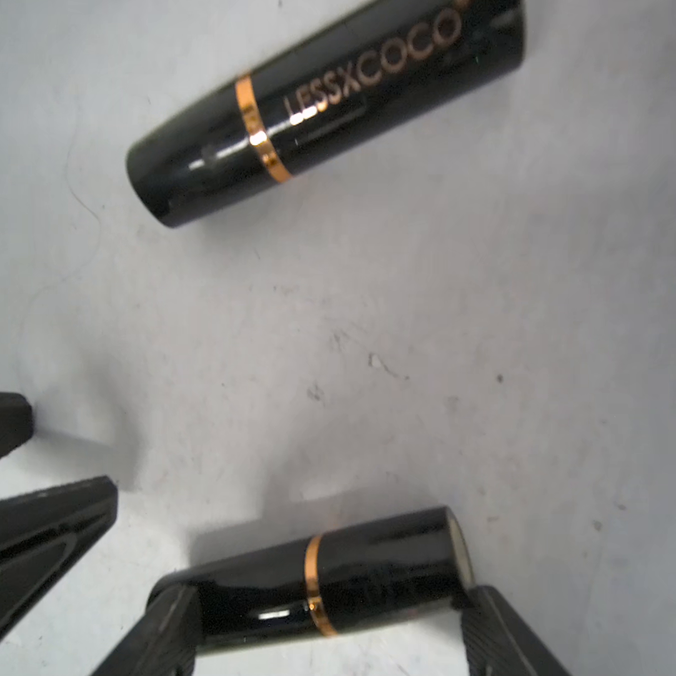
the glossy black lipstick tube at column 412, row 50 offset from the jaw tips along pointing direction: 1 in
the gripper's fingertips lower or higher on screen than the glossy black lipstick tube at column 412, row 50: lower
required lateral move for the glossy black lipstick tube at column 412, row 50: right
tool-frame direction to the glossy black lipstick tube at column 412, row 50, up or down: up
